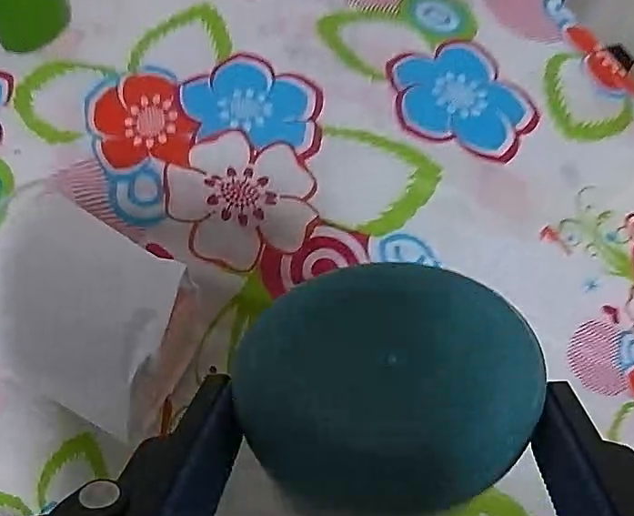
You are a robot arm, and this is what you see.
Q1. Is the table near [559, 227] farther from the camera than the pale container near [69, 318], or is it the other way around?
A1. the table

Q2. What's the depth of the teal cup near [387, 377] in this frame? (in centimeters) Say it as you would aloud.
A2. ten centimetres

Q3. What's the distance from my viewpoint to the spot at pixel [208, 426]? (in centimeters) Say it as you would aloud.
A3. ten centimetres

Q4. Could you estimate how far the spot at pixel [187, 338] is from the camera? (in centimeters) Say it as you would aloud.
A4. twenty-two centimetres

Q5. Please tell me the depth of the spot at pixel [212, 349] as seen from the camera. (in centimeters) Say it as you would aloud.
A5. twenty-two centimetres

